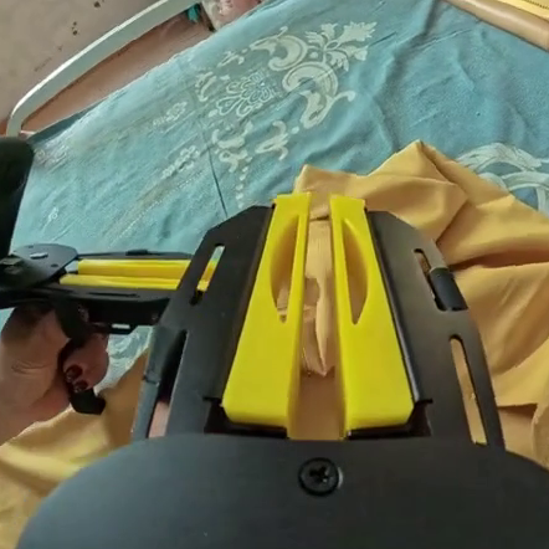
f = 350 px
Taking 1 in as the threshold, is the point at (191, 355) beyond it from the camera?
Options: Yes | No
Yes

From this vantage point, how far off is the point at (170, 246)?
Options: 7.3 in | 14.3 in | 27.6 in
14.3 in

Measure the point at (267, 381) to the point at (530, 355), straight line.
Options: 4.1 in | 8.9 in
8.9 in

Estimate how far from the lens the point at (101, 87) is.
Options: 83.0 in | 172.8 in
83.0 in

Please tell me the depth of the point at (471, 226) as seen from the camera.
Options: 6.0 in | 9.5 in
9.5 in

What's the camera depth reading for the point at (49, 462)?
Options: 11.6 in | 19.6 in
11.6 in

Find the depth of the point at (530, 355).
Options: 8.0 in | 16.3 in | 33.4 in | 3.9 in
8.0 in

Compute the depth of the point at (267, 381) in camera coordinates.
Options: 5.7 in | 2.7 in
2.7 in

